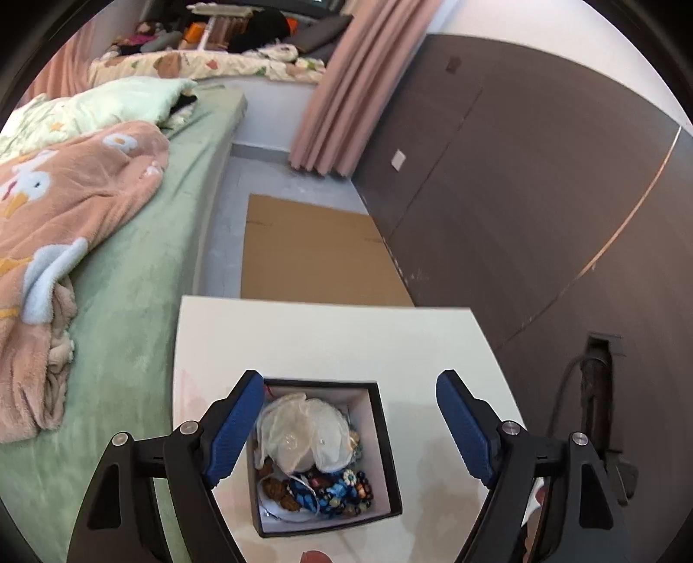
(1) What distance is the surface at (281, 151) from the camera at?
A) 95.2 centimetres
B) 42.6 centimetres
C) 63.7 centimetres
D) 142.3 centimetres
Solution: D) 142.3 centimetres
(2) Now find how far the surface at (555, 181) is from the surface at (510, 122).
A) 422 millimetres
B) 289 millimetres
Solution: B) 289 millimetres
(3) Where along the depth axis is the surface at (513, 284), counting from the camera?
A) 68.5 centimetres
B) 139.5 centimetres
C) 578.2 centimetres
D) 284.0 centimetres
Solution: A) 68.5 centimetres
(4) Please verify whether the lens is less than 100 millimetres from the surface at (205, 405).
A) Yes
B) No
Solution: B) No
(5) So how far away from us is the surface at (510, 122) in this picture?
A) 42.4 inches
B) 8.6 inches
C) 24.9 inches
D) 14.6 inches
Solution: C) 24.9 inches
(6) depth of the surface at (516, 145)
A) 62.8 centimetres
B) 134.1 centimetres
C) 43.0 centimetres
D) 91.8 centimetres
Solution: A) 62.8 centimetres
